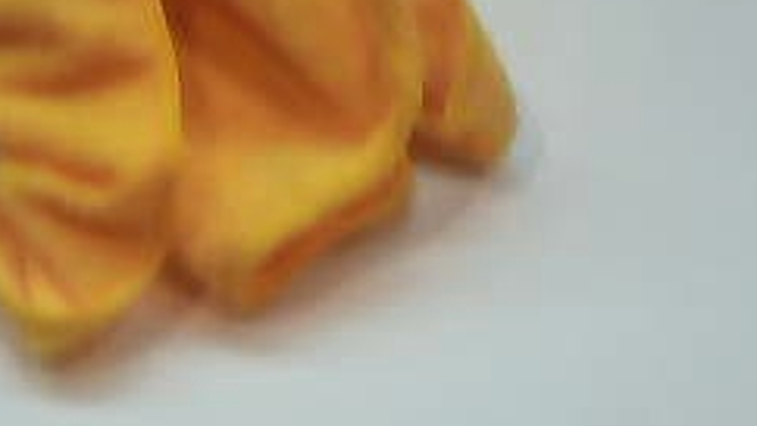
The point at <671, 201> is 0 mm above the table.
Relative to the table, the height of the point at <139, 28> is 37 mm.
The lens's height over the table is 241 mm.
